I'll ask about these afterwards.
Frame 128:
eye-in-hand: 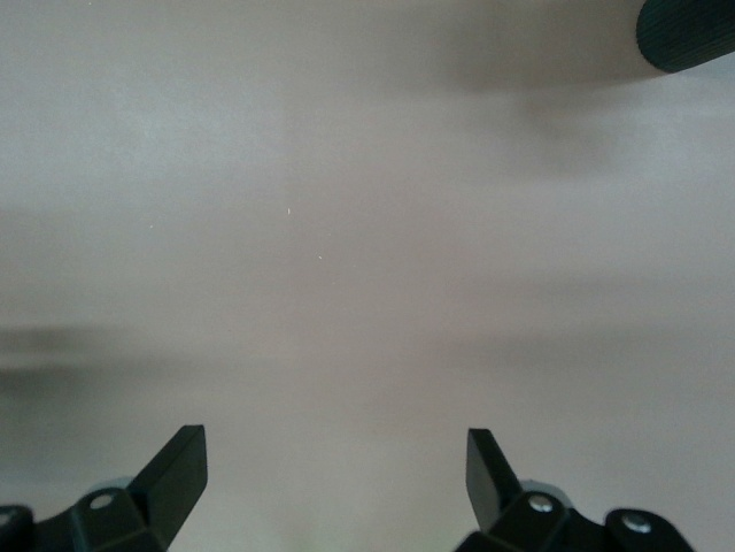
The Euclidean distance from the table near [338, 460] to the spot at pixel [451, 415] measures 17.0 cm.
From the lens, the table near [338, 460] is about 61.5 cm away.
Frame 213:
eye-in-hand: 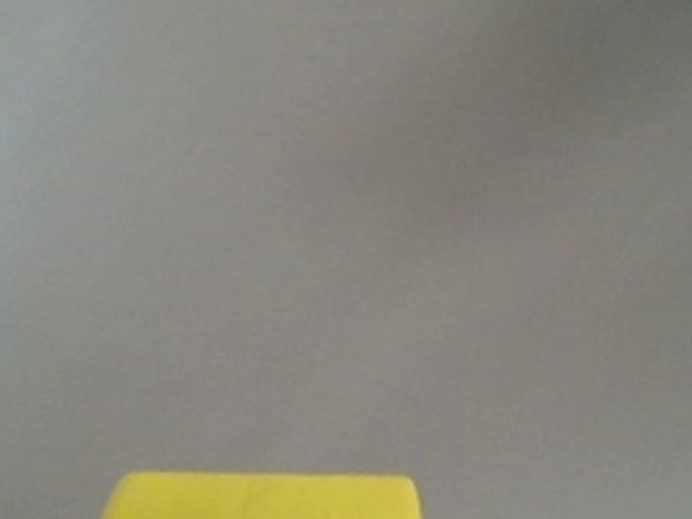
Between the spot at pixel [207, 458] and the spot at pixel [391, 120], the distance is 20.2 cm.
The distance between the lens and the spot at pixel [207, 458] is 52.7 cm.
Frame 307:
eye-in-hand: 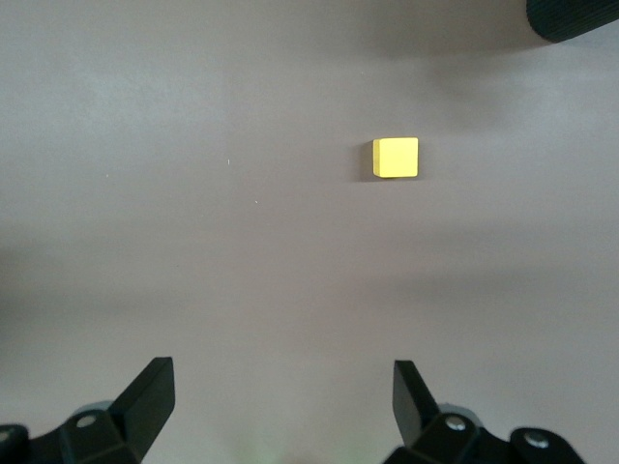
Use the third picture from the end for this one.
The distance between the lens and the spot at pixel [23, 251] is 55.7 cm.
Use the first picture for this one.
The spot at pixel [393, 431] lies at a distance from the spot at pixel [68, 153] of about 54.0 cm.
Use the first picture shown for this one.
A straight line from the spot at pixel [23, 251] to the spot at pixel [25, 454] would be 29.1 cm long.
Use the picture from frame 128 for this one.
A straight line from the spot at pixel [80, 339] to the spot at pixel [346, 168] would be 41.5 cm long.
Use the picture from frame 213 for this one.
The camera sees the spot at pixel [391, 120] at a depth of 48.2 cm.
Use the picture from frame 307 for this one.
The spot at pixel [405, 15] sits 49.0 cm from the camera.
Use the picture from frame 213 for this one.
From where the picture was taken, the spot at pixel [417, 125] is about 48.4 cm away.
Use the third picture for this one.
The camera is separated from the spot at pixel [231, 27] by 48.8 cm.
